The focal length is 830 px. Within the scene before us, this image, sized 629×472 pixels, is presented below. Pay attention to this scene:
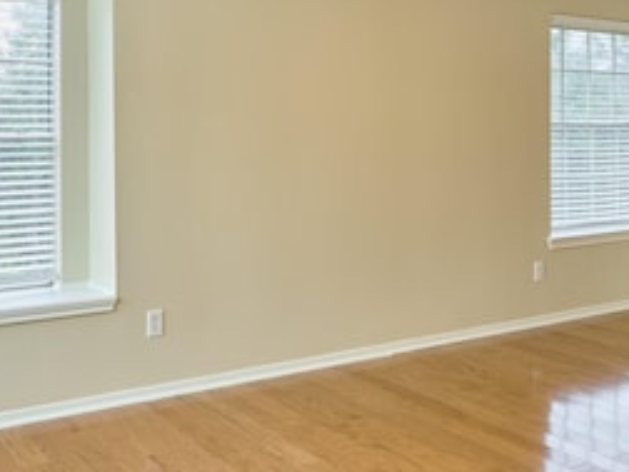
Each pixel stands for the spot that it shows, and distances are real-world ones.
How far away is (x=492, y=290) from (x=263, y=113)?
2.07m

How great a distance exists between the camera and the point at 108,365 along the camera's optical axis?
12.7 ft

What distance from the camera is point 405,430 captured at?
381 cm

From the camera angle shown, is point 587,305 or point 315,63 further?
point 587,305

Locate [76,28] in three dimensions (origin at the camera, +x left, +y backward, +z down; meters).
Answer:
(1.14, -3.79, -0.99)

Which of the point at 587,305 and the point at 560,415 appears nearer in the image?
the point at 560,415

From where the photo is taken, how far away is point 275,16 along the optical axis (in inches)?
167

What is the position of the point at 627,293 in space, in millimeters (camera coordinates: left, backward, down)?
(-2177, -6330, 370)

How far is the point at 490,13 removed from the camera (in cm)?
526

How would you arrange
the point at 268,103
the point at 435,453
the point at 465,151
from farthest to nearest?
the point at 465,151, the point at 268,103, the point at 435,453

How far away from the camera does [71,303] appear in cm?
368

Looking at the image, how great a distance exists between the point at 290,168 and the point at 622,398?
193 cm

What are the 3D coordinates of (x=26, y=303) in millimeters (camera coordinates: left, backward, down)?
(1289, -3634, 302)

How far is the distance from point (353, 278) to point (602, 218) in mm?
2356

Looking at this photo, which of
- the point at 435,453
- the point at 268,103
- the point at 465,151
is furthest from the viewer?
the point at 465,151

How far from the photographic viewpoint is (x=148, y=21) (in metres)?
3.78

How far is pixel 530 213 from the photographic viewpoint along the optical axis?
563 centimetres

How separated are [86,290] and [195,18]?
55.9 inches

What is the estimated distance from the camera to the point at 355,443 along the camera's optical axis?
143 inches

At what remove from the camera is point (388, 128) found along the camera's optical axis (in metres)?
4.80

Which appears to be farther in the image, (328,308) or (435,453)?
(328,308)

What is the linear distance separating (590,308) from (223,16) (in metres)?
3.44

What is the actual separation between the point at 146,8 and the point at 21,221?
116 centimetres
